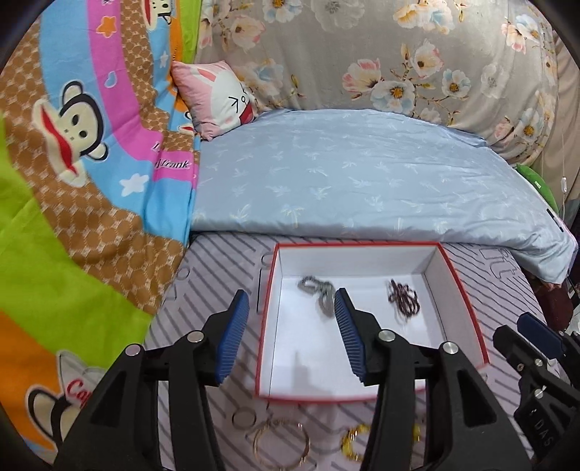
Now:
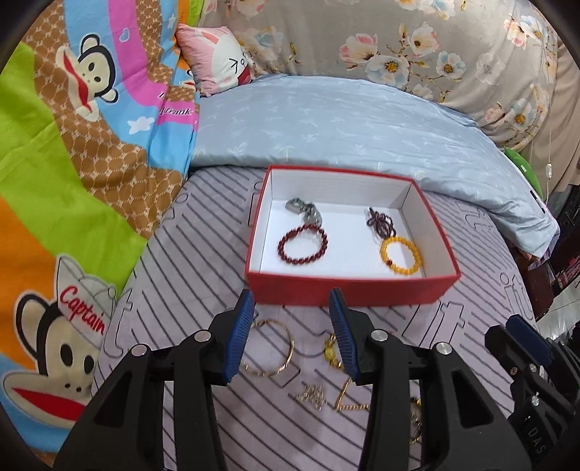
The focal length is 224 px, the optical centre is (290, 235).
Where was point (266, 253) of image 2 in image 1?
[279, 346]
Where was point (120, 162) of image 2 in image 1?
[114, 233]
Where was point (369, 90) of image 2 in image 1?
[376, 121]
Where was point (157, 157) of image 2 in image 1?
[154, 222]
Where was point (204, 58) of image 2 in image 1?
[203, 98]
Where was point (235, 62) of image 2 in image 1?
[235, 100]
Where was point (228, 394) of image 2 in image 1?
out of view
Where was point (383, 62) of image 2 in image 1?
[388, 88]
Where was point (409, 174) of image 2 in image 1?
[432, 230]
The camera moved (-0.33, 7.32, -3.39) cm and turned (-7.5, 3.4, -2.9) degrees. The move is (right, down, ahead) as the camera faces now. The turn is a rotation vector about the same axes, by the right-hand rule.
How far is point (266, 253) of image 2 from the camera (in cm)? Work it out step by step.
Same point in image 1: (279, 346)
Lens distortion: too large to triangulate
Depth by eye ≈ 28.3 cm
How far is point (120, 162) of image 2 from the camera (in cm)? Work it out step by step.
Same point in image 1: (114, 233)
Lens distortion: too large to triangulate
Depth by eye ≈ 28.9 cm
